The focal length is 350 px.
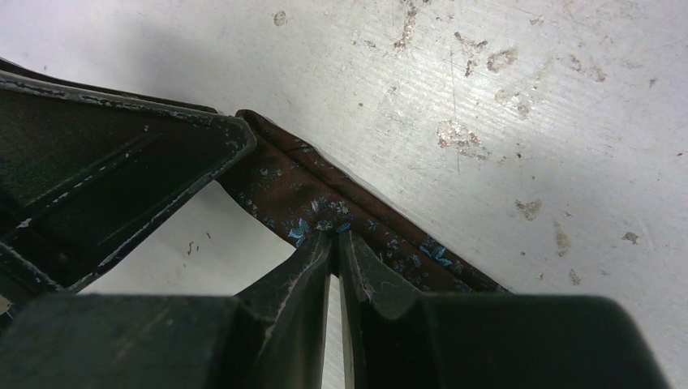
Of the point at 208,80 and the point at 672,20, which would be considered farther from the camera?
the point at 208,80

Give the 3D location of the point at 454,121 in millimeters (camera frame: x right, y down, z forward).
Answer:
(44, -28, 138)

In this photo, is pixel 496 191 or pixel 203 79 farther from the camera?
pixel 203 79

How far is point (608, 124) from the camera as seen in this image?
0.118 metres

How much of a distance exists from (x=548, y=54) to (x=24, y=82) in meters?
0.164

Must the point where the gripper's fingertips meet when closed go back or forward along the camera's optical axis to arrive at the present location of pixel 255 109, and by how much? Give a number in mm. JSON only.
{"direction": "forward", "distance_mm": 24}

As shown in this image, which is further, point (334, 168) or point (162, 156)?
point (334, 168)

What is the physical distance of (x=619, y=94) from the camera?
117mm

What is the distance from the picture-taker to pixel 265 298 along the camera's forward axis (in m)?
0.076

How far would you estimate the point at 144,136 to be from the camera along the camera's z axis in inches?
4.62

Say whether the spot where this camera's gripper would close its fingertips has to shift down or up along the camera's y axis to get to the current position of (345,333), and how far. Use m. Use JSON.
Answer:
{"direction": "down", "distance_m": 0.035}

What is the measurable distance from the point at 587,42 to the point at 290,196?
124 millimetres

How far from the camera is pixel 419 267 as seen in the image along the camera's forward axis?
0.453 feet

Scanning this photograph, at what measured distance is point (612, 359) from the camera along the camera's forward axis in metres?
0.030

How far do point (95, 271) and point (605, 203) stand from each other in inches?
6.64

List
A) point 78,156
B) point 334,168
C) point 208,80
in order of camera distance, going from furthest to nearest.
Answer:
1. point 208,80
2. point 334,168
3. point 78,156

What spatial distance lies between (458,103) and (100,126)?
125 mm

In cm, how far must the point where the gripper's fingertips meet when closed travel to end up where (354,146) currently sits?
4.1

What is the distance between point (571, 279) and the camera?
0.127m

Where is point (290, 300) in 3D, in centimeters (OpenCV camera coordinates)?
(-1.1, 2.3, 7.5)

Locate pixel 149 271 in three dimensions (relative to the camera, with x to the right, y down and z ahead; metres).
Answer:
(-0.117, 0.047, 0.214)

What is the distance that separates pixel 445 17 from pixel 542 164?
0.067 metres

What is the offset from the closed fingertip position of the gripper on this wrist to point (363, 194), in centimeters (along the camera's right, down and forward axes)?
(1.3, -1.8, 0.2)

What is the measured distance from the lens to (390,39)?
14.5 cm

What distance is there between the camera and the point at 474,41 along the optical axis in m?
0.133

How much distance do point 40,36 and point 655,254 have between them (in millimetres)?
356

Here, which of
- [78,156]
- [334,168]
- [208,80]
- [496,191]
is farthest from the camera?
[208,80]
